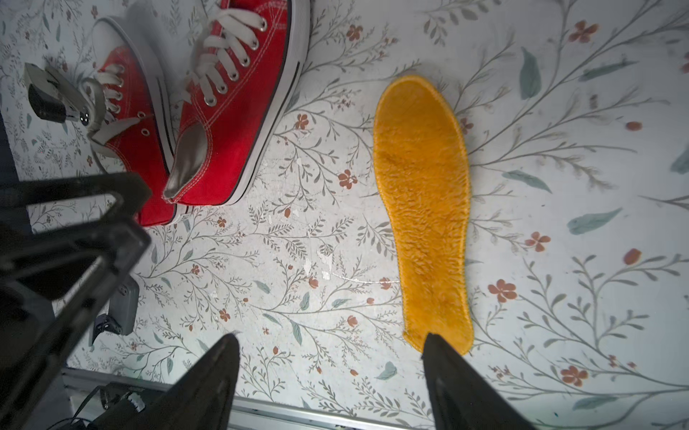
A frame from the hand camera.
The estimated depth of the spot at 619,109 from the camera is 16.3 cm.
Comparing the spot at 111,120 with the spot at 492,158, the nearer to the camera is the spot at 492,158.
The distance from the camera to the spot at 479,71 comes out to 19.1 cm.
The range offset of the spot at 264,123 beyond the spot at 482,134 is 4.5 cm.
